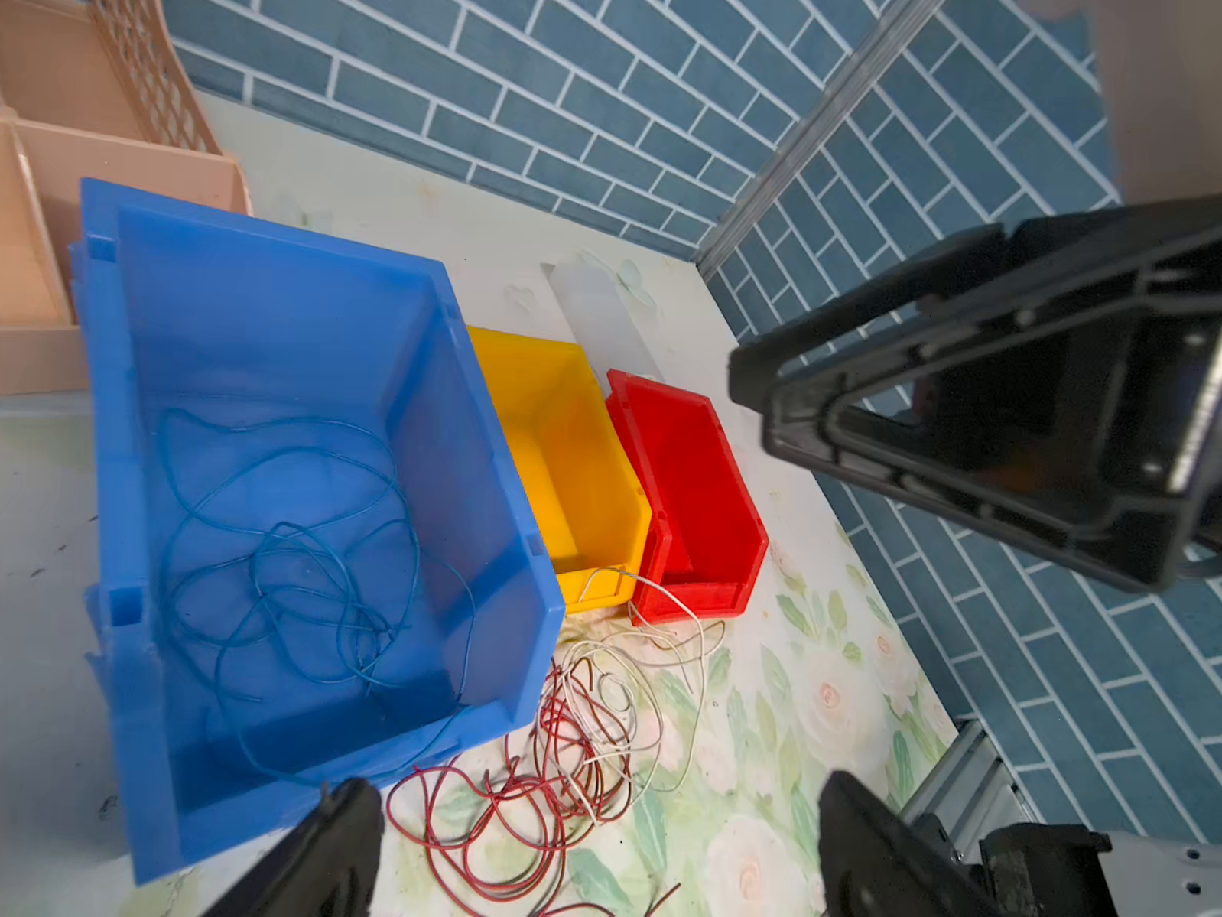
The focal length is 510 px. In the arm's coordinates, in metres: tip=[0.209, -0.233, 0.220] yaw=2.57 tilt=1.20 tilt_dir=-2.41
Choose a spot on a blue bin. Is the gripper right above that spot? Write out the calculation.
Blue bin: pixel (117, 414)
Spot straight below the gripper: (336, 857)
Error right in the picture ≈ -0.123 m
Error up in the picture ≈ 0.105 m
Picture right, in the arm's axes = (cos(yaw), sin(yaw)) = (cos(2.57), sin(2.57)) = (-0.841, 0.541)
Picture up, in the arm's axes = (-sin(yaw), cos(yaw)) = (-0.541, -0.841)
Move = error right × picture right + error up × picture up = -0.123 × (-0.841, 0.541) + 0.105 × (-0.541, -0.841) = (0.047, -0.155) m
Target = tip + move = (0.209, -0.233) + (0.047, -0.155) = (0.256, -0.388) m
Distance to move = √(0.047² + (-0.155)²) = 0.162 m
Lined up (within 0.02 m)? 0.162 ≥ 0.02, so no
